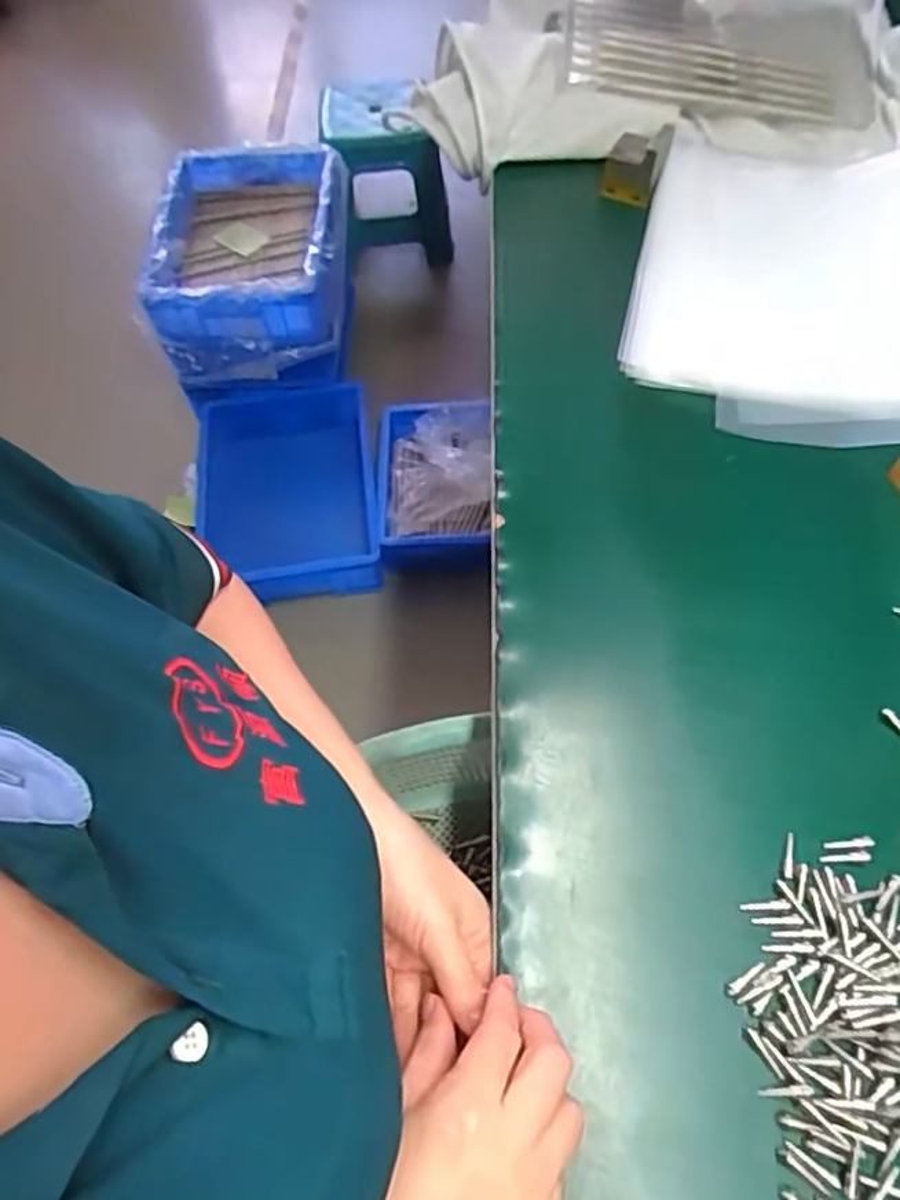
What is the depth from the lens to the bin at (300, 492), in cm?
133.6
